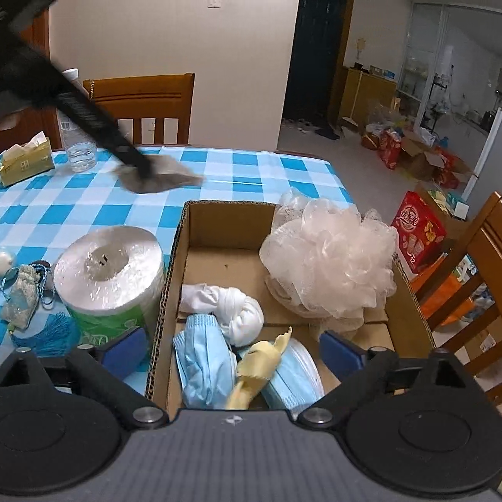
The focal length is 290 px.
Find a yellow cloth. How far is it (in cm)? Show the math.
Pixel: (257, 367)
Edges: (244, 356), (271, 378)
Apparent size = √((271 − 244)² + (378 − 356)²) = 35 px
True size ≈ 2.6 cm
Depth = focal length × true size ÷ apparent size = 290 × 2.6 ÷ 35 = 21.5 cm
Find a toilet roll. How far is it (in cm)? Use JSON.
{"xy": [109, 277], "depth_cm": 21.2}
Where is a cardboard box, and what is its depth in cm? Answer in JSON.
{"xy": [212, 251], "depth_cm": 36.3}
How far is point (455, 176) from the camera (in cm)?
239.3
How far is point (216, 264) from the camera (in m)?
0.349
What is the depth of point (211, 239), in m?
0.361
